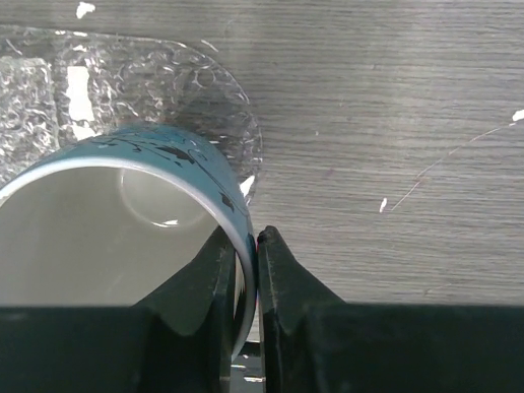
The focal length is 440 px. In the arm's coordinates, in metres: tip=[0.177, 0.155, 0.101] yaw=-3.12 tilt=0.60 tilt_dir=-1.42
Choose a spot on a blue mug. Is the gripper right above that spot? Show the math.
Blue mug: at (105, 217)
Spot straight below the gripper: (263, 168)
Gap right in the image: about -0.067 m
Gap up in the image: about -0.011 m
Image right, in the arm's axes = (cos(yaw), sin(yaw)) = (cos(-3.12), sin(-3.12)) = (-1.000, -0.022)
Image up, in the arm's axes = (-sin(yaw), cos(yaw)) = (0.022, -1.000)
Move = gap right * image right + gap up * image up = -0.067 * (-1.000, -0.022) + (-0.011) * (0.022, -1.000) = (0.067, 0.012) m
Goal = tip + move = (0.177, 0.155) + (0.067, 0.012) = (0.244, 0.167) m
Distance to move = sqrt(0.067^2 + 0.012^2) = 0.068 m
Lined up (within 0.02 m)? 0.068 >= 0.02, so no
